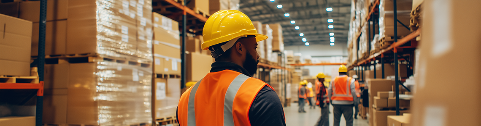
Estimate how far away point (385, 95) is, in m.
6.00
